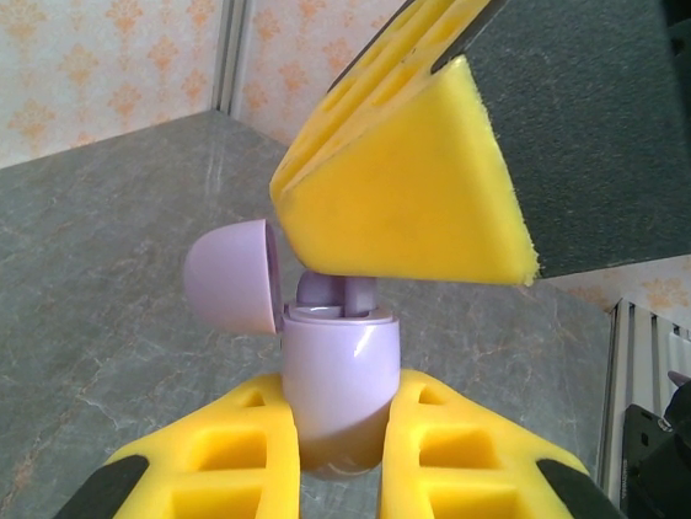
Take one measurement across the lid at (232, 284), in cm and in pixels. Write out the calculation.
Actual size ≈ 1.8 cm
Endpoints: (227, 226), (236, 331)
Size in the image = sqrt((236 - 227)^2 + (331 - 226)^2) = 105 px
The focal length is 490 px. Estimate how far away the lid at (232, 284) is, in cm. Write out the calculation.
Distance from the camera = focal length * actual size / size in the image = 490 * 1.8 / 105 = 8.4 cm
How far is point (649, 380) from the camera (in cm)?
54.9
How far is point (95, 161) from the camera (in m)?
0.631
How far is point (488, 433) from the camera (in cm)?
6.7
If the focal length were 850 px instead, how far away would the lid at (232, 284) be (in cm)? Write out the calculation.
Distance from the camera = focal length * actual size / size in the image = 850 * 1.8 / 105 = 14.6 cm
